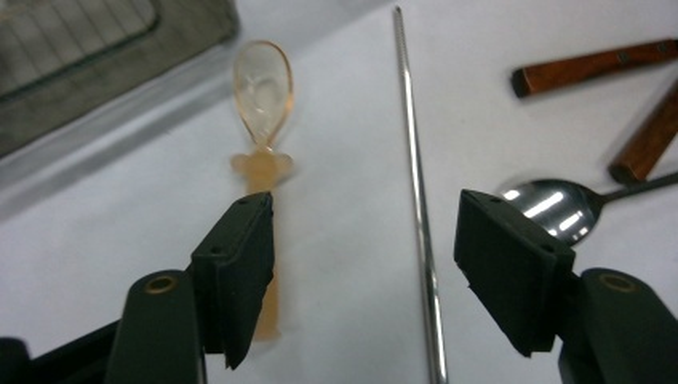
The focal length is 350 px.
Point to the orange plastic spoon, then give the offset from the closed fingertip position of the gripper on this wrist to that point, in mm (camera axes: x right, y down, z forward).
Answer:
[263, 103], offset (-47, -51, 55)

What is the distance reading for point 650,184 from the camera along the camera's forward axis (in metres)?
0.175

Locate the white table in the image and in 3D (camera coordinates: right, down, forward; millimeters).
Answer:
(344,120), at (3, -36, 173)

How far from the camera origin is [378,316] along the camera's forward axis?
158 millimetres

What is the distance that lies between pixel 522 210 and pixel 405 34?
10.9 centimetres

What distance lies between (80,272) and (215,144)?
0.078m

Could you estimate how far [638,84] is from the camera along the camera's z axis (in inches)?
7.76

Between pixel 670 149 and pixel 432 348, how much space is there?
6.84 inches

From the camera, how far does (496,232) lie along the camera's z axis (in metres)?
0.083

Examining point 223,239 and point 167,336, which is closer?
point 167,336

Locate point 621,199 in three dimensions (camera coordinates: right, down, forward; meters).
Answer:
(0.150, 0.003, 0.183)

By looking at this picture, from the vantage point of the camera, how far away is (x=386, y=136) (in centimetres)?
17.4

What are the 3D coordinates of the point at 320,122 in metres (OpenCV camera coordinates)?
(-0.009, -0.035, 0.171)

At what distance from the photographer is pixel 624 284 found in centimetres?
6.4

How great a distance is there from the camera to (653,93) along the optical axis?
19.7 cm

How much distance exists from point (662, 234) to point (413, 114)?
14.7 cm

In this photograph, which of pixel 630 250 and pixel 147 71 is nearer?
pixel 147 71

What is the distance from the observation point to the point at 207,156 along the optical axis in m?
0.162

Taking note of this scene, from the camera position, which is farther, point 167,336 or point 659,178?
point 659,178
